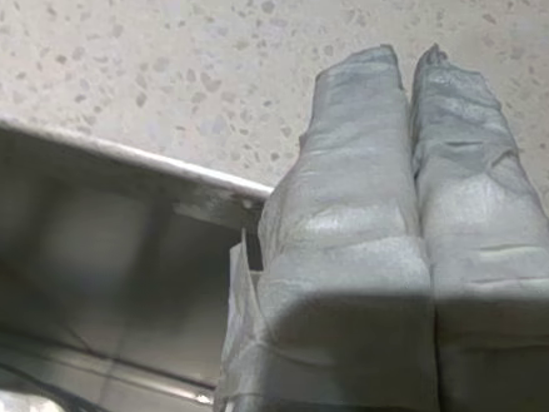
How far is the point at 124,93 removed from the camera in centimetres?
24.6

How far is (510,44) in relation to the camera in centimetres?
25.6

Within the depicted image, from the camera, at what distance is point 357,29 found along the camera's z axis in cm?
25.5

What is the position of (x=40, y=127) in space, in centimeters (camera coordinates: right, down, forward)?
(-6.9, -2.4, 24.2)

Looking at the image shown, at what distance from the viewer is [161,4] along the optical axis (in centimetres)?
25.7

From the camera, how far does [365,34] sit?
0.255 metres

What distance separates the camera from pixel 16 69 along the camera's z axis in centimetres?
24.8

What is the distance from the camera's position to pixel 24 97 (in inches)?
9.65

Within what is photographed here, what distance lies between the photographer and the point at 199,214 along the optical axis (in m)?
0.264

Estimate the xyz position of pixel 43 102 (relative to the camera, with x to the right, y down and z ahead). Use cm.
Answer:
(-6.9, -3.1, 24.4)

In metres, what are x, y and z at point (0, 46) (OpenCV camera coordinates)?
(-0.084, -0.049, 0.250)

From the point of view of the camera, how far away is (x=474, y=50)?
0.255 m
